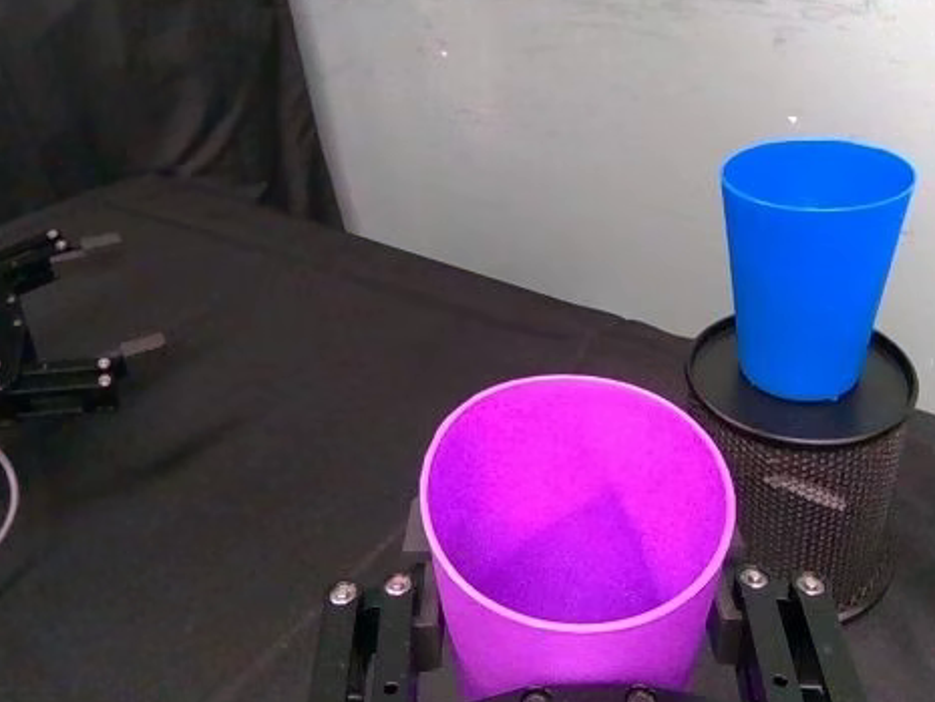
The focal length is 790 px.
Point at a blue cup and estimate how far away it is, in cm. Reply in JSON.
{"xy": [809, 316], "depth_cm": 26.9}
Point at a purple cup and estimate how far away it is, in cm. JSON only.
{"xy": [578, 501], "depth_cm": 16.3}
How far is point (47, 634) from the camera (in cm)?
34.3
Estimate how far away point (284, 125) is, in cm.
97.3
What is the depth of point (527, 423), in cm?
15.6
